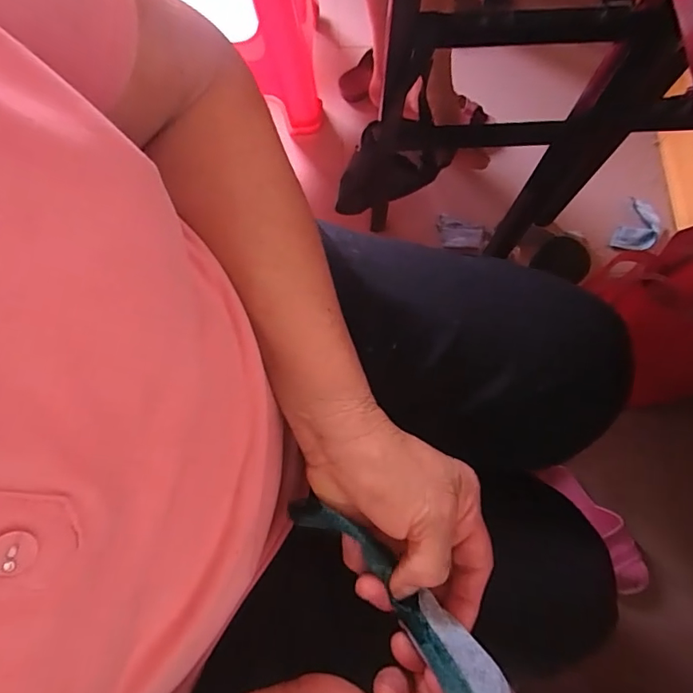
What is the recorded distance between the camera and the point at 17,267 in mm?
140

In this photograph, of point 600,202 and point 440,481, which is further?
point 600,202

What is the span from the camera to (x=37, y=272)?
0.144 metres

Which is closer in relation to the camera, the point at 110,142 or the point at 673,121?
the point at 110,142

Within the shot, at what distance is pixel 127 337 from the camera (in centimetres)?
17.2

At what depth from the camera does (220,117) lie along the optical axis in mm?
264

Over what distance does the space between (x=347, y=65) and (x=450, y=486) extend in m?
1.173

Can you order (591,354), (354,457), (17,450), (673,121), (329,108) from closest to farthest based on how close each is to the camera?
(17,450), (354,457), (591,354), (673,121), (329,108)

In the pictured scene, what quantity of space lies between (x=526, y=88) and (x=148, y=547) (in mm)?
1326

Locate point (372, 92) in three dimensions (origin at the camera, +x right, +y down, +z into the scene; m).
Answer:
(0.059, -0.578, 1.115)

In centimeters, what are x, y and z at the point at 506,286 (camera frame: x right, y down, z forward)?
(12.2, -4.6, 37.4)

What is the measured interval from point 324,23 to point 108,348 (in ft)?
4.465

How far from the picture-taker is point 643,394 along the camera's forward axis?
33.31 inches

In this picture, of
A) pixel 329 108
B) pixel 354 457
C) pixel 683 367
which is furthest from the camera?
pixel 329 108

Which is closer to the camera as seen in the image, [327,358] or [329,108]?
[327,358]

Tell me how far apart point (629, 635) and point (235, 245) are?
104.0cm

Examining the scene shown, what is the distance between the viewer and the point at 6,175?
0.140 m

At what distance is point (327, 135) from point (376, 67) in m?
0.173

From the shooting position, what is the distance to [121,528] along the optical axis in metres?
0.175

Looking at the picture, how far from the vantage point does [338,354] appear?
272 millimetres

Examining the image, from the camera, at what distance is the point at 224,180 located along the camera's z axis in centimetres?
26.4

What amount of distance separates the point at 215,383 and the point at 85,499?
77mm

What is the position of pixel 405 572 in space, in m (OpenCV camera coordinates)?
(0.032, 0.122, 0.264)
